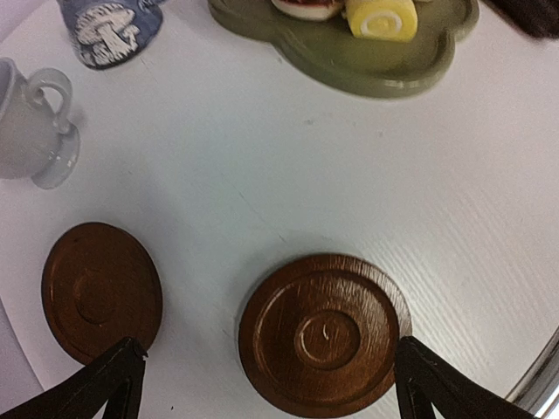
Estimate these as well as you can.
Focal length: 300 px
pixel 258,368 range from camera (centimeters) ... 16.5
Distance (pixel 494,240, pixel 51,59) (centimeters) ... 47.0
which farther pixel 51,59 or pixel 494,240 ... pixel 51,59
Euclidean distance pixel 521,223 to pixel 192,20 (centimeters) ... 34.0
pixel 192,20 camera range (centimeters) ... 24.0
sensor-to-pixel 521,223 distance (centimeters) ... 18.1
